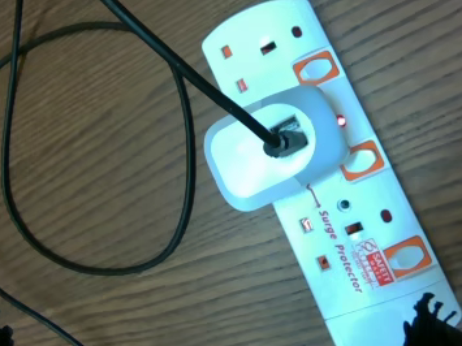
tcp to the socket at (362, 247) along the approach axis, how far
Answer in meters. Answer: That'd be 0.114 m.
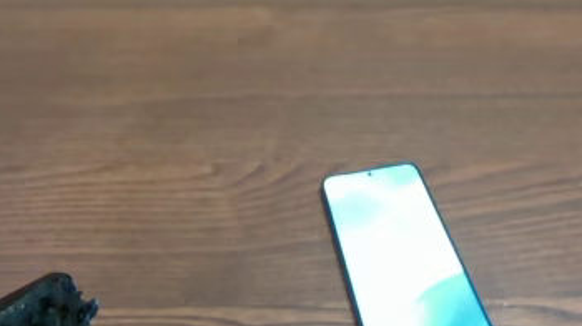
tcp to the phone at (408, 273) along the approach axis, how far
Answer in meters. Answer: That'd be 0.190 m.
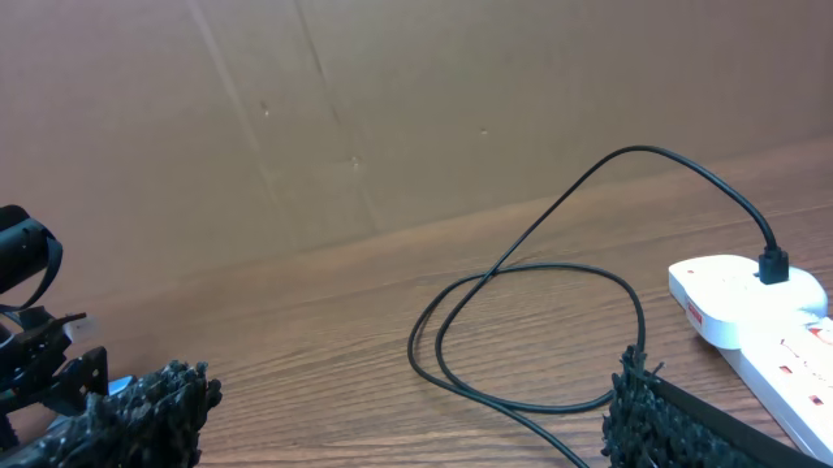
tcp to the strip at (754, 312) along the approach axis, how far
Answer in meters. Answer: That'd be 0.145 m.
